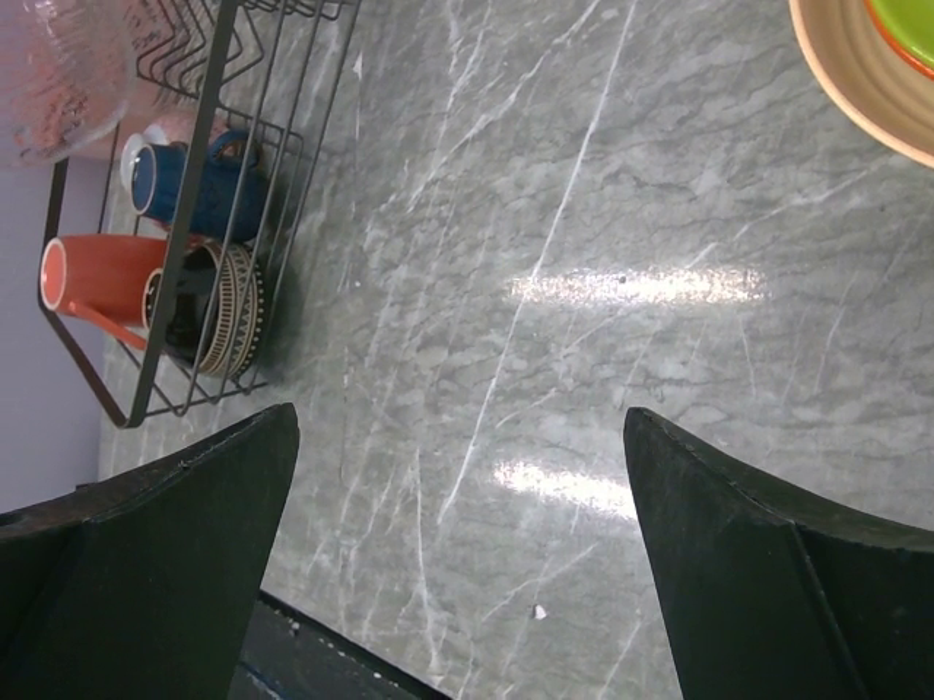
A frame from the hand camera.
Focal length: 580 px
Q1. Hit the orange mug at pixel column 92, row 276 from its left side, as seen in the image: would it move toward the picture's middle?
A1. yes

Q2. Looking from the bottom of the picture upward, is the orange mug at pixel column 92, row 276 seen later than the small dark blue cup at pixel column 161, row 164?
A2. no

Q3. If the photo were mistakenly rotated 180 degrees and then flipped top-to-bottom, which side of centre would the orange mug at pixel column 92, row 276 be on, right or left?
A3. right

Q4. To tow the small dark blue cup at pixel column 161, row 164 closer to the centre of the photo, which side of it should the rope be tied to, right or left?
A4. right

